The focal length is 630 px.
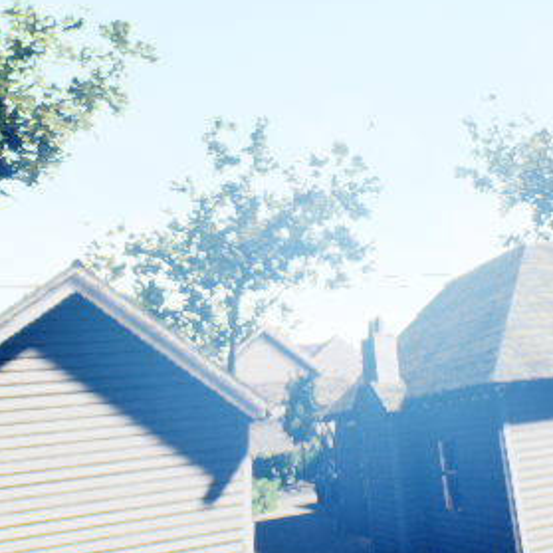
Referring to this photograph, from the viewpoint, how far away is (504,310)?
14964mm

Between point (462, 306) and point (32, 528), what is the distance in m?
12.8

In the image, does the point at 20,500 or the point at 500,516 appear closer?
the point at 20,500

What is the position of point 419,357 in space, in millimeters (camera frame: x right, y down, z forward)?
(4130, 2284, 17943)

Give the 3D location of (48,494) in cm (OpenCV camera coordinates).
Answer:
(-306, 299, 1020)

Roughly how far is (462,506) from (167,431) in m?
6.72

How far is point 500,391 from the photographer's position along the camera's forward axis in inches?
459

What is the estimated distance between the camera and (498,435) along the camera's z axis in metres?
11.9

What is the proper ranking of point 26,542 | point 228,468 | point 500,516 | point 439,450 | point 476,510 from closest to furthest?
point 26,542, point 228,468, point 500,516, point 476,510, point 439,450

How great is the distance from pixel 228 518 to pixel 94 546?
73.6 inches

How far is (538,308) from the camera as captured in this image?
14.9 m

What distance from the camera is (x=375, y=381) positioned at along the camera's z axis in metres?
16.5

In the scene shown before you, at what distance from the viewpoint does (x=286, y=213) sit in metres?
29.7

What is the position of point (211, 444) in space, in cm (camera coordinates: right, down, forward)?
(-90, 260, 1079)

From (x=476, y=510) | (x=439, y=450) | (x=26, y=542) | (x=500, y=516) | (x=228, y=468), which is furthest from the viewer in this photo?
(x=439, y=450)

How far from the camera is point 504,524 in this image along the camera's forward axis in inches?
473

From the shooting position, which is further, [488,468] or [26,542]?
[488,468]

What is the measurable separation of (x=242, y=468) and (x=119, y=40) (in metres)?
24.0

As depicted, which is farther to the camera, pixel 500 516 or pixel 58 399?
pixel 500 516

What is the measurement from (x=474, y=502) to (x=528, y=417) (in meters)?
2.24

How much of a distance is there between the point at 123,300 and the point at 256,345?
1945 inches

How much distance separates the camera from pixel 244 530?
10.6 meters

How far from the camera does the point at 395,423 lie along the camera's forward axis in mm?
15783
